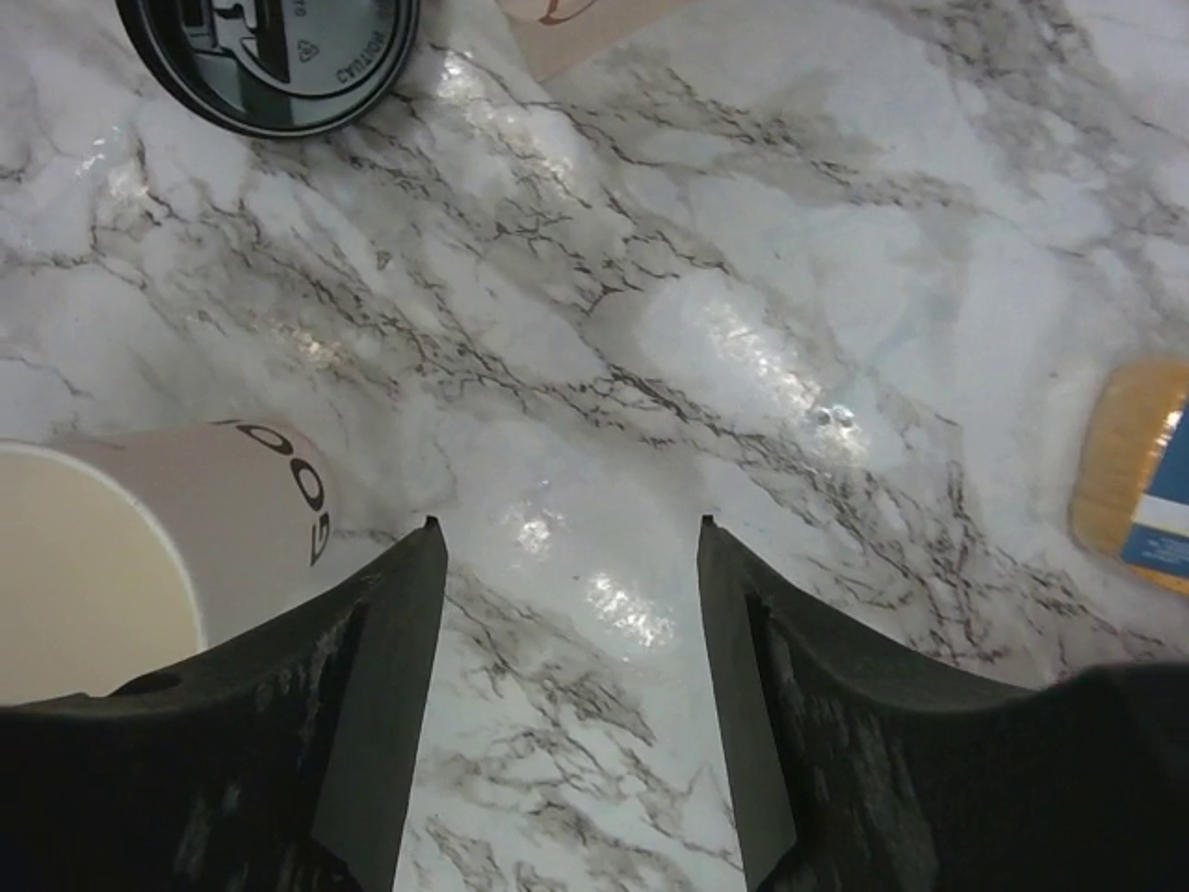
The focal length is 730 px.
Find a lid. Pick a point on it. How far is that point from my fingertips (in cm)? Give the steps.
Where the fingertips would meet: at (569, 546), depth ≈ 14.9 cm
Lid: at (279, 69), depth ≈ 23.7 cm
Forward = object depth - fingertip depth = 23.7 - 14.9 = 8.8 cm
Right of the fingertips ≈ -9.9 cm
Down from the fingertips ≈ -14.4 cm
Straight-line distance = √(forward² + right² + down²) = √(8.8² + (-9.9)² + (-14.4)²) = 19.6 cm
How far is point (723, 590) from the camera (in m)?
0.120
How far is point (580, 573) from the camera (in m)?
0.274
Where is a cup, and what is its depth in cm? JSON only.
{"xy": [155, 543], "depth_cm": 16.1}
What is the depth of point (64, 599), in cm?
16.5
